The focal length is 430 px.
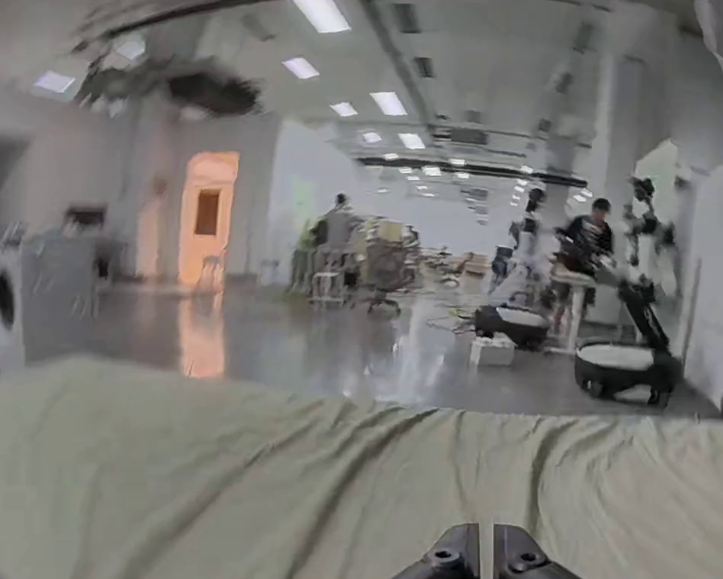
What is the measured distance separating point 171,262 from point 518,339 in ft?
20.18

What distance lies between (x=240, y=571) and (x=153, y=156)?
8.30 m

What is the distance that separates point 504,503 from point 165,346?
3.69 m

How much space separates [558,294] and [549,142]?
4098 millimetres

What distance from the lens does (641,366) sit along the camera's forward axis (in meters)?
2.23

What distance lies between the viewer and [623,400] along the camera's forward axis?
2.32 meters

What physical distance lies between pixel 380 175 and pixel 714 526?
7.68 m

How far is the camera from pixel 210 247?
756.8 centimetres

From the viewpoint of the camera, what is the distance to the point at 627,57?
495.6cm

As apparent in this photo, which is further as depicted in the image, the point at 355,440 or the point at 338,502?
the point at 355,440

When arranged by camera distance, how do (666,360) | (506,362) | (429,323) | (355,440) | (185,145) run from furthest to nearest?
(185,145)
(429,323)
(506,362)
(666,360)
(355,440)

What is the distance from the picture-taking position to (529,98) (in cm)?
693.8

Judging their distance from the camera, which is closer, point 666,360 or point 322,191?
point 666,360

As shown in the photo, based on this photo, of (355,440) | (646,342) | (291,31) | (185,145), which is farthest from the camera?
(185,145)

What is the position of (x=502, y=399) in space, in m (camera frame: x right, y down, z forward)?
(0.853, 0.673, 2.489)

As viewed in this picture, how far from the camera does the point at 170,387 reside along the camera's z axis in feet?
3.34

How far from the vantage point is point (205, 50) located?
6.79m

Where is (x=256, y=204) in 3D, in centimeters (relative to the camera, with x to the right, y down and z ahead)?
(-184.9, -145.7, 743.3)

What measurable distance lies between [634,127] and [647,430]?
5.93m

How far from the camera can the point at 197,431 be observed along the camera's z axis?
77.5 centimetres

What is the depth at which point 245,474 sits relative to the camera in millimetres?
632

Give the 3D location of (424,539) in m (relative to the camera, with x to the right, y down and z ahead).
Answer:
(0.063, 0.305, 0.469)

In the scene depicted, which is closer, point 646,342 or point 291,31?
point 646,342
